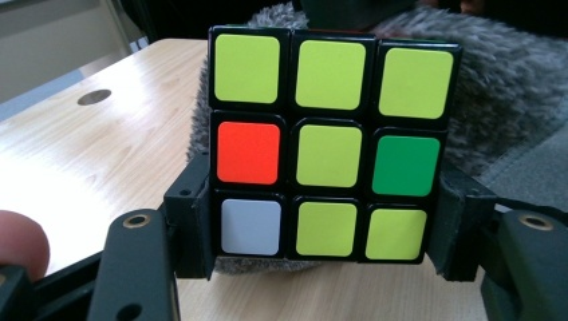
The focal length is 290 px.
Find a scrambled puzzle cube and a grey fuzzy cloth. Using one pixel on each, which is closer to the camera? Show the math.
Scrambled puzzle cube: at (330, 100), depth ~ 7.7 cm
Grey fuzzy cloth: at (533, 84), depth ~ 11.4 cm
Comparison: 7.7 < 11.4
Closer to the camera: scrambled puzzle cube
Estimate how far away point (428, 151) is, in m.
0.080
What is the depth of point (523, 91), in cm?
11.5
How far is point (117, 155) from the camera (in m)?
0.315
